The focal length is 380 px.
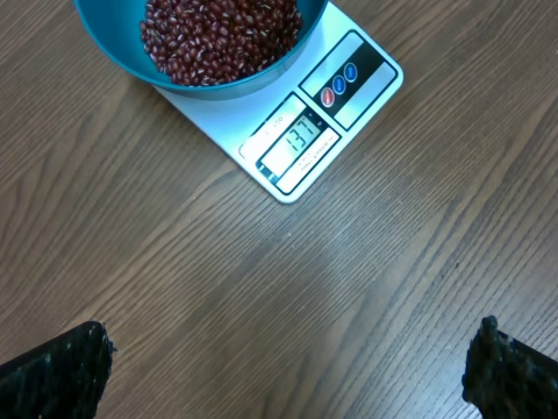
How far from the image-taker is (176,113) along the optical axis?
0.34 metres

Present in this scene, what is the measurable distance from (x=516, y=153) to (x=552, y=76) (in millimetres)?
78

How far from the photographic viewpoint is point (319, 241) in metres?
0.32

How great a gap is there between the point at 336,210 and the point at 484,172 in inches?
5.20

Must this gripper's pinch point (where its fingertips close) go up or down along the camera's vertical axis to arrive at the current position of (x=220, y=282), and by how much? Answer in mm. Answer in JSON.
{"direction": "down", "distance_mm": 28}

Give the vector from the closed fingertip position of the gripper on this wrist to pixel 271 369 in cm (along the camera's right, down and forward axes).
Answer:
(-0.9, 9.9, 21.9)

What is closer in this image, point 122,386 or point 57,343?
point 57,343

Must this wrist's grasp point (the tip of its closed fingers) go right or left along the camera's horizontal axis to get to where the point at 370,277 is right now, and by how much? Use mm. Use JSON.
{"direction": "right", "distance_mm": 74}

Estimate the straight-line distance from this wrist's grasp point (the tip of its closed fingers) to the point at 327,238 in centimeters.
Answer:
22.9

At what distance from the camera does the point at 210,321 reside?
0.32m

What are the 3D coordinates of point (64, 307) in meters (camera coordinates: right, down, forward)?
(-0.183, 0.084, 0.328)

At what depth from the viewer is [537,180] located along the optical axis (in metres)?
0.31

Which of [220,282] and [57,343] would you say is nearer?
[57,343]

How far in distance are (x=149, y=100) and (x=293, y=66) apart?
0.13 meters

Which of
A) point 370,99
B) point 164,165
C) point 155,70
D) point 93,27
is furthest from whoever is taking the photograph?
point 164,165

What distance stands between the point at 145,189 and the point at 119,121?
6.6cm

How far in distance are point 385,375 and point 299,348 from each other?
2.95 inches

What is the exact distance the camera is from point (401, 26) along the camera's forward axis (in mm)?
332

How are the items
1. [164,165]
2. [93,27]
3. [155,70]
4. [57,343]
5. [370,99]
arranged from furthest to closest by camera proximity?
[164,165]
[370,99]
[155,70]
[93,27]
[57,343]

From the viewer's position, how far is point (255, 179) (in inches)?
12.91

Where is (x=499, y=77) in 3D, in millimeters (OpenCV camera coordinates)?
(195, -117, 324)

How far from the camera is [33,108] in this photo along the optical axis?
0.35m

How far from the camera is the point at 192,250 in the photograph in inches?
12.83

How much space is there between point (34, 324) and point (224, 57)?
274 mm

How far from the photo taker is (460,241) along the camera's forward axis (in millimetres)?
314

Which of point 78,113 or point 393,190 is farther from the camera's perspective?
point 78,113

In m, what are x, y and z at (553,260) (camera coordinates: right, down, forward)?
(0.235, 0.043, 0.309)
